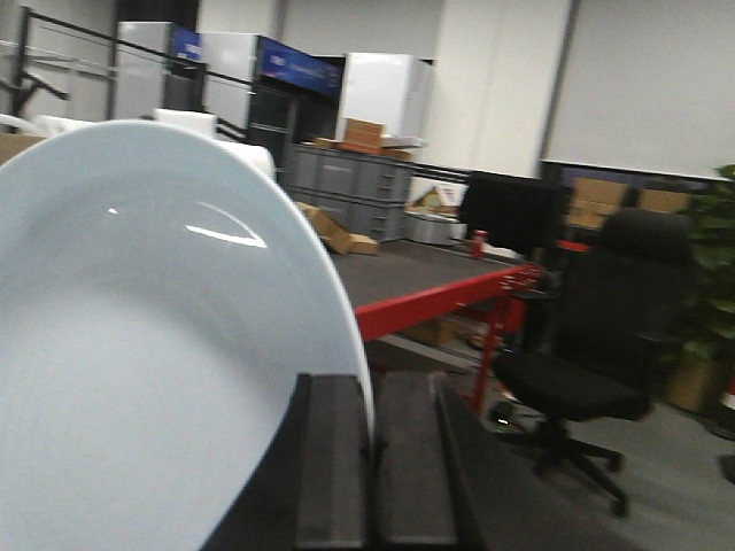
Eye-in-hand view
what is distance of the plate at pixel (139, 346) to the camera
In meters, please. 0.172 m
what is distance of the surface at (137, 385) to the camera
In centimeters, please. 16.9 cm
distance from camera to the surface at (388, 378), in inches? 4.4 in
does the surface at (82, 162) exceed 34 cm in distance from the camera No
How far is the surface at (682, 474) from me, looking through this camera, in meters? 2.244 m
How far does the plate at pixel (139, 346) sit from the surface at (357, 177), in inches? 94.1 in
